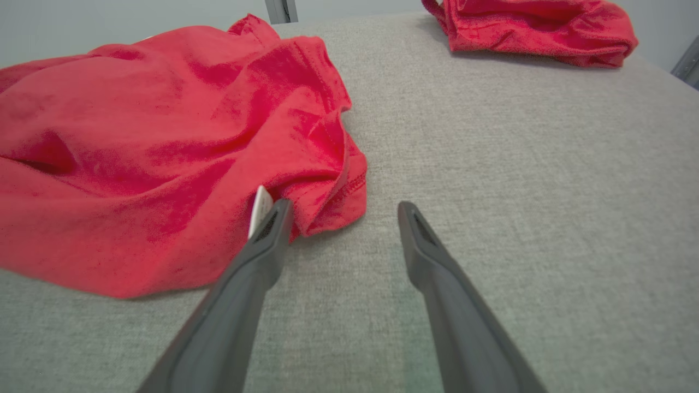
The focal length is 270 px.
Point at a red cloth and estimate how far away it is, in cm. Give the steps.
Position in the image: (574, 30)
Edge pixels: (446, 33), (633, 33)
Size in the image = 633 - 446 = 187 px
Actual size: about 14.2 cm
Distance from the camera = focal length * actual size / size in the image = 270 * 14.2 / 187 = 20.5 cm
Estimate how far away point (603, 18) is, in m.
0.19
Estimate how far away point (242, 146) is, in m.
0.15
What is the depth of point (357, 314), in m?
0.10
